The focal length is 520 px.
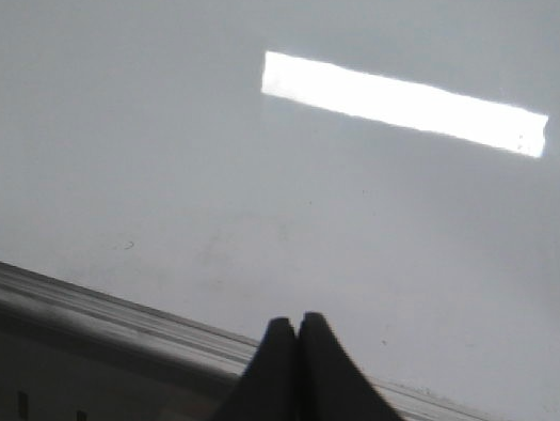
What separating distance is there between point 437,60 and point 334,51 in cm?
5.5

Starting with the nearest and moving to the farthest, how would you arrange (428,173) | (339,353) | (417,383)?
(339,353)
(417,383)
(428,173)

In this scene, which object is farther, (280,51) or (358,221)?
(280,51)

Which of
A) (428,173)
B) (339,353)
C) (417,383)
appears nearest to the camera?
(339,353)

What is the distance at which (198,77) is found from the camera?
27.4 centimetres

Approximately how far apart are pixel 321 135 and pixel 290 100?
0.080 feet

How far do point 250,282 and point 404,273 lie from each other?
7.4 centimetres

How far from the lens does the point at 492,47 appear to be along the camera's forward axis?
27.5 centimetres

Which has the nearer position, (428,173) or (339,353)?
(339,353)

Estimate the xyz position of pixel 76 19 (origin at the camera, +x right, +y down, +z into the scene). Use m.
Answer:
(-0.108, -0.101, 0.285)

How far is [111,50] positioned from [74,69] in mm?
21

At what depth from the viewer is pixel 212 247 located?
0.252 meters

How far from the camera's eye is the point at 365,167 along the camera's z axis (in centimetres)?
26.1

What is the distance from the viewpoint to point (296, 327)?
0.755 feet

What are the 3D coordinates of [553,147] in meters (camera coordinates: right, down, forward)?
(0.138, -0.031, 0.261)

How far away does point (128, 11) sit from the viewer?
28.5 cm

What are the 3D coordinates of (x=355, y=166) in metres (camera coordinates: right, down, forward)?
(0.038, -0.022, 0.261)

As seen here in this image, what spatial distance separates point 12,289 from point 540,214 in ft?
0.827

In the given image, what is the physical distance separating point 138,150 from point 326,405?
0.211m

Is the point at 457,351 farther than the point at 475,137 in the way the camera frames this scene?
No

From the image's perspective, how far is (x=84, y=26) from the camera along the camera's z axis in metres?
0.284

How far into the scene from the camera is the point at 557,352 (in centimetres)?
23.7

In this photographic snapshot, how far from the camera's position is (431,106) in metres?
0.268
